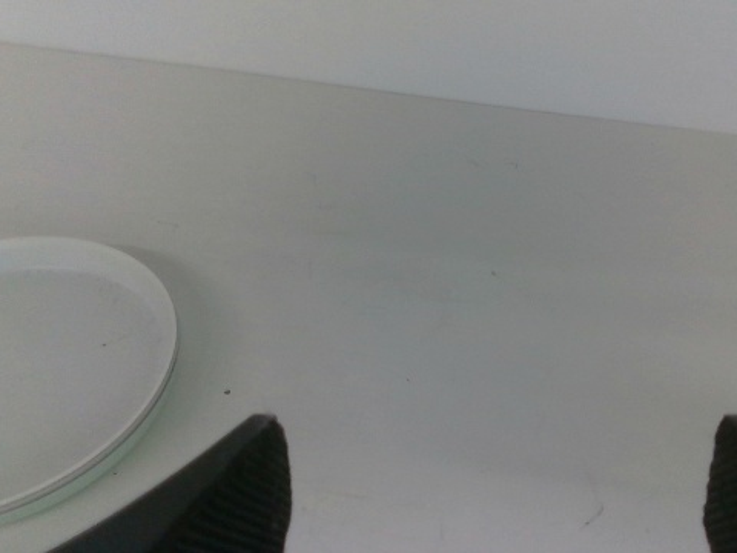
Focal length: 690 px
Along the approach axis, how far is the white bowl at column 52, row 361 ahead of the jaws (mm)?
Approximately 258 millimeters.

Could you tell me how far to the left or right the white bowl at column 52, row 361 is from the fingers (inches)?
Left 9.7 inches.

